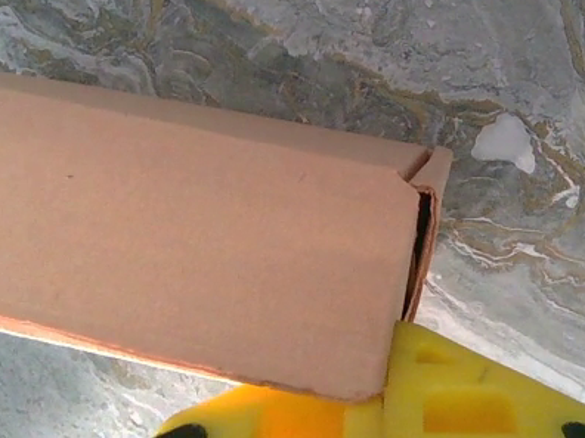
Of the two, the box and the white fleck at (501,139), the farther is the white fleck.
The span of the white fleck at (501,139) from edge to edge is 0.018 meters.
